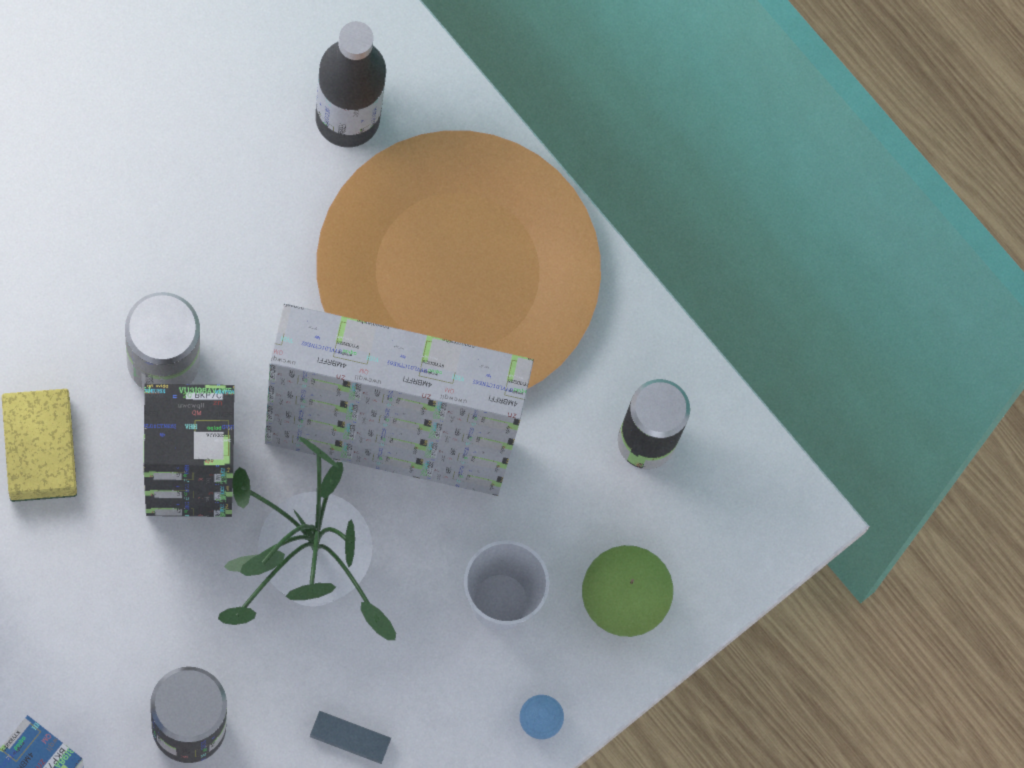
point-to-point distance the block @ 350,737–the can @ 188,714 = 0.6 ft
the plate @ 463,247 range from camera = 13.6 ft
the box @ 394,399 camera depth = 12.6 ft
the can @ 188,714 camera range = 12.9 ft
